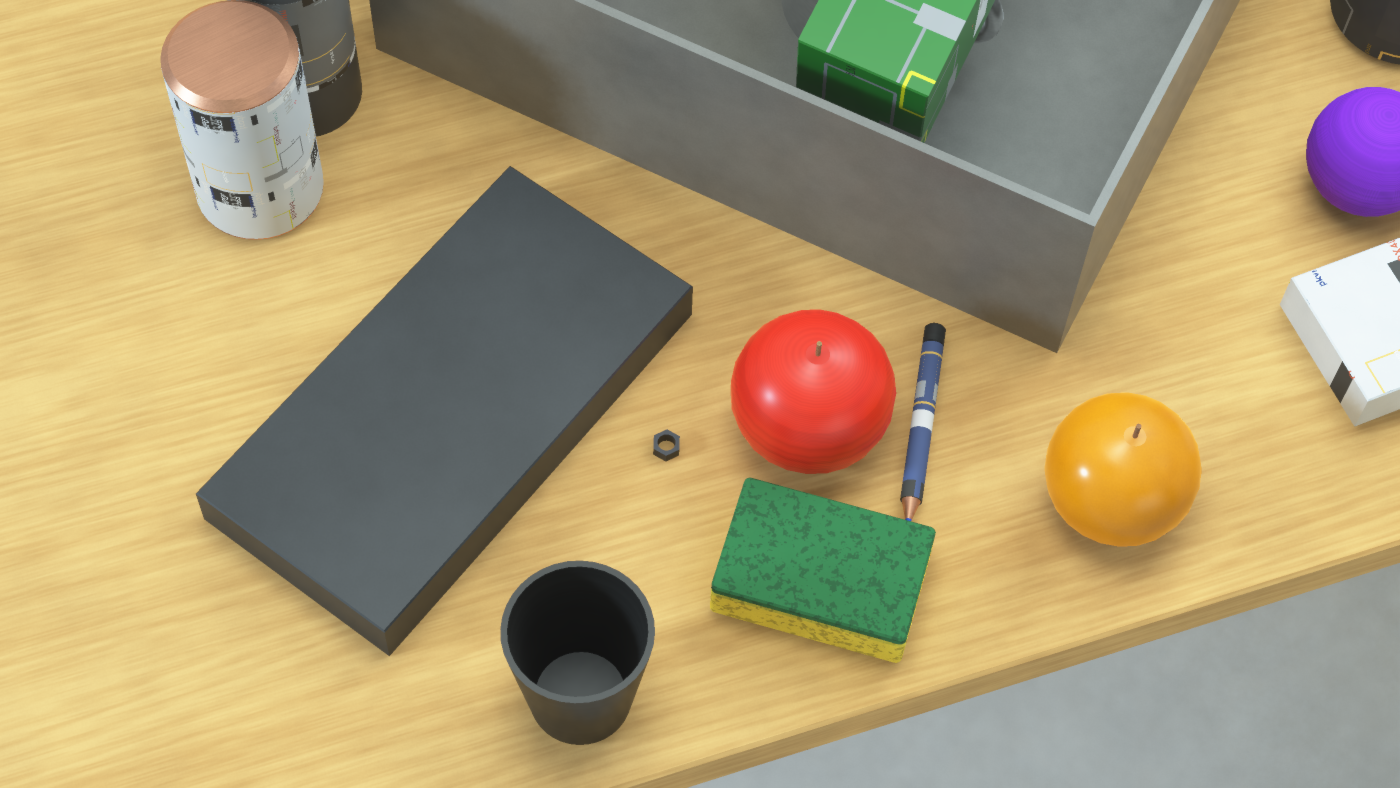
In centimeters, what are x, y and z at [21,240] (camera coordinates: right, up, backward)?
(-34.9, 7.9, -131.6)

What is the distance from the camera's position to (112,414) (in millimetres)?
1269

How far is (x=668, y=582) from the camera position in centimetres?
123.2

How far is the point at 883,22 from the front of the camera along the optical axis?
1.226 m

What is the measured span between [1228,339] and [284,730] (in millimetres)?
511

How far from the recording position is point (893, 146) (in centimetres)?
121.9

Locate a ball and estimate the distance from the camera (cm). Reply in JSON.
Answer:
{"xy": [1358, 152], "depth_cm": 129.2}

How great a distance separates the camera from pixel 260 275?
4.295 feet

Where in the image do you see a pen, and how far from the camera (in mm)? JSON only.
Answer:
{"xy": [922, 419], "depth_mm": 1266}

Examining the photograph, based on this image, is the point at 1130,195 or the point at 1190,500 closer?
the point at 1190,500

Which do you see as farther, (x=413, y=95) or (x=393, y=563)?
(x=413, y=95)

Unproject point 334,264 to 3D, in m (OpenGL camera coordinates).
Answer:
(-0.187, 0.066, -1.313)

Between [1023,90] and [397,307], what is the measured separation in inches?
14.18

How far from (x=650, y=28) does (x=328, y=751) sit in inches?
14.86

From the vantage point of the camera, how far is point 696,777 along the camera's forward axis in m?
1.204

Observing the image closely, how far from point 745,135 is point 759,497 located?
18.5cm

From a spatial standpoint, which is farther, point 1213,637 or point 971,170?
point 1213,637

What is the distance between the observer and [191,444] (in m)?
1.262

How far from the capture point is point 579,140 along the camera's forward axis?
4.441ft
